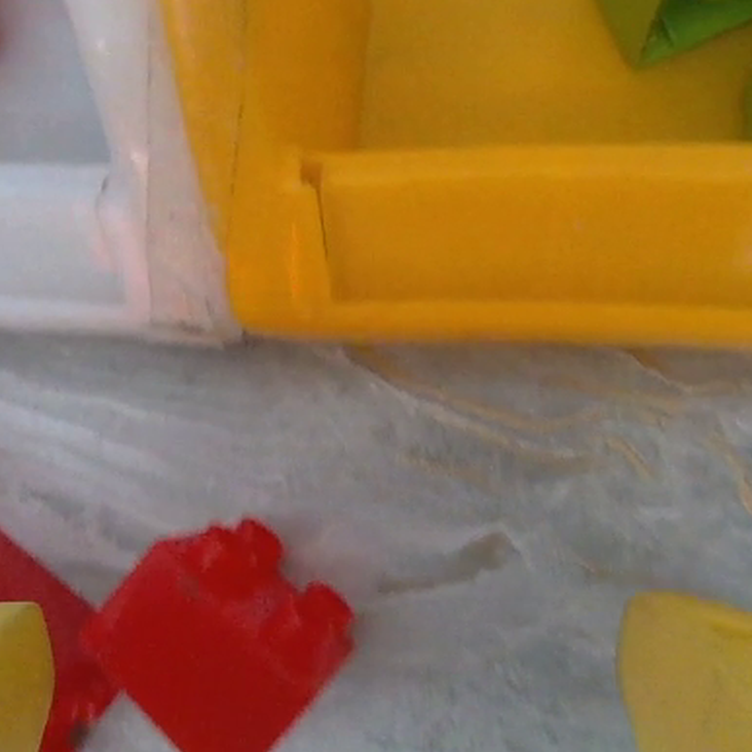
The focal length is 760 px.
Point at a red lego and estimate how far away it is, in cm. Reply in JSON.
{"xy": [203, 634], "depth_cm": 10.6}
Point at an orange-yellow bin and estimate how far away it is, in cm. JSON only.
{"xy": [437, 160], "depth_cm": 9.2}
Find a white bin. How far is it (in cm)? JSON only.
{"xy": [26, 195], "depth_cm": 10.6}
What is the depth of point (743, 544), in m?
0.12
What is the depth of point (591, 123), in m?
0.13
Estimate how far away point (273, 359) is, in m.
0.14
